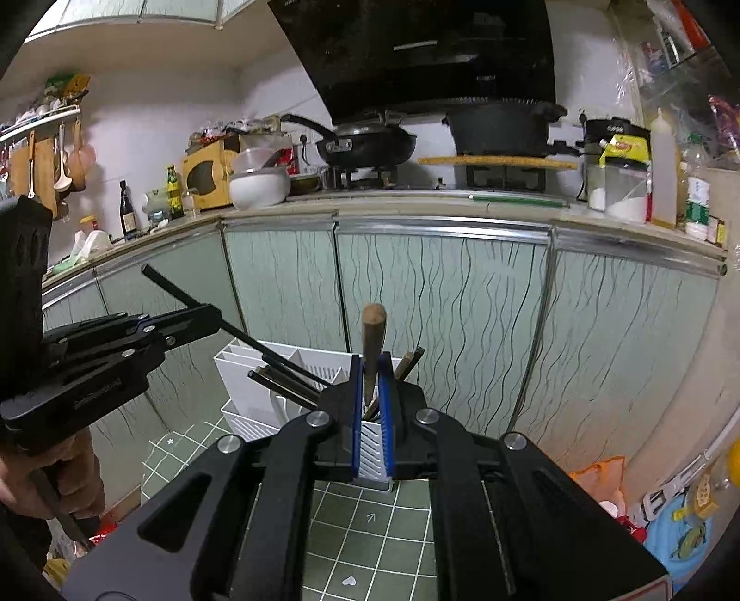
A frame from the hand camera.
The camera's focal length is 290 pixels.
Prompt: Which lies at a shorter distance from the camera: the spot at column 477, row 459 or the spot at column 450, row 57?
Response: The spot at column 477, row 459.

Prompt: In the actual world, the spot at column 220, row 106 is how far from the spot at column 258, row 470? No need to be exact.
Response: ~1.75 m.

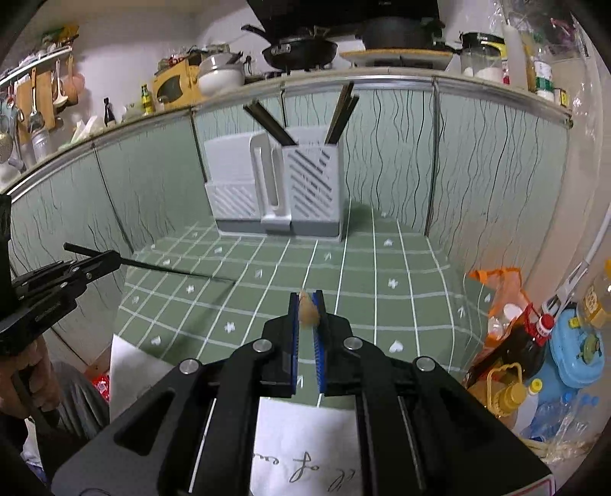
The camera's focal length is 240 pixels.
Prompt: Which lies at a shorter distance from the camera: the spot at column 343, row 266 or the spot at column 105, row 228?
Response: The spot at column 343, row 266.

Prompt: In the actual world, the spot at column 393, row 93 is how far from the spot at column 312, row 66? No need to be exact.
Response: ~0.50 m.

